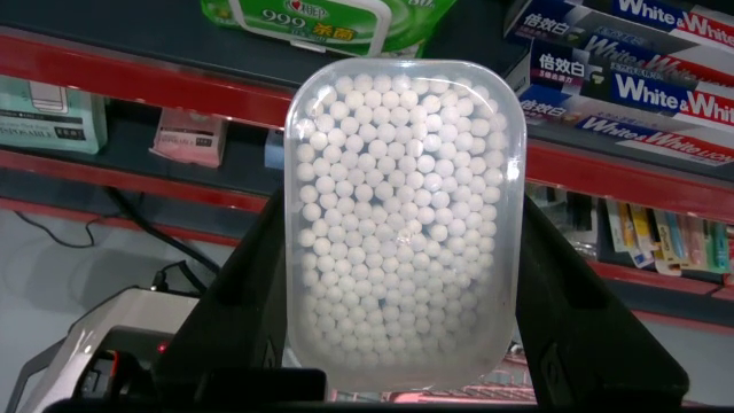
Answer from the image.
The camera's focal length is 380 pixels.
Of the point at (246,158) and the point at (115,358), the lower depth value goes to the point at (246,158).
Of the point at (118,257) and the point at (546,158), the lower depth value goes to the point at (546,158).
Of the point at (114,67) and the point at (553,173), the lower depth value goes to the point at (114,67).
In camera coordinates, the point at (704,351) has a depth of forty-nine inches.
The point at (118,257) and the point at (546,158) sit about fifty-two inches from each other.
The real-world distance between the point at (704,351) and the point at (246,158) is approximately sixty-one inches.
